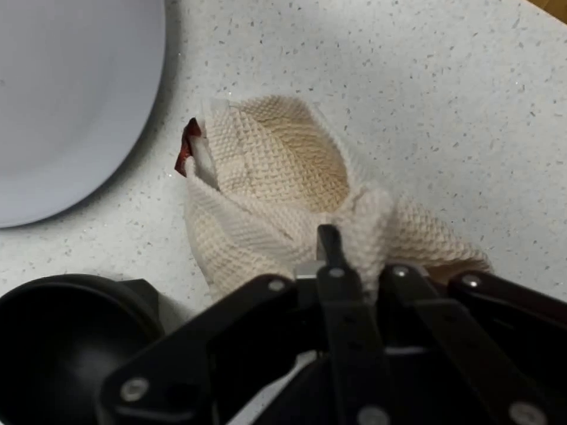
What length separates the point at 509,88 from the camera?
0.272 m

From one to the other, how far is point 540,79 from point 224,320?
10.23 inches

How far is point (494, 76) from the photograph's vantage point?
0.270m

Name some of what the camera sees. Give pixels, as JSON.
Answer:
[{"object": "cloth", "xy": [274, 160]}]

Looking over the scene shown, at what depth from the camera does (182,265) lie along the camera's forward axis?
0.303 m

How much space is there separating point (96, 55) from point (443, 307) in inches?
9.99

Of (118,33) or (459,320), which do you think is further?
(118,33)

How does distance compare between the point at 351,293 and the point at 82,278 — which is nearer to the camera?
the point at 351,293

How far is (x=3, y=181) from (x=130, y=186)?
85mm

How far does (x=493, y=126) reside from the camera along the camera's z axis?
0.910 feet

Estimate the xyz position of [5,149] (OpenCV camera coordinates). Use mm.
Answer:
(-186, -42, 281)

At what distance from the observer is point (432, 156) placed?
0.925 ft

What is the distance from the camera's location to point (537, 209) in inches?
11.40

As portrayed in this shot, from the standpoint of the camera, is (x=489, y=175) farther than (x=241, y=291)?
Yes

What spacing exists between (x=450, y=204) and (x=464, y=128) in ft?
0.161

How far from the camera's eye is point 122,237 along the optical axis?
0.299m

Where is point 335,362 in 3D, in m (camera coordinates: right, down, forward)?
(0.010, 0.030, 0.086)

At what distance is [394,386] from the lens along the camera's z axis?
7.9 cm
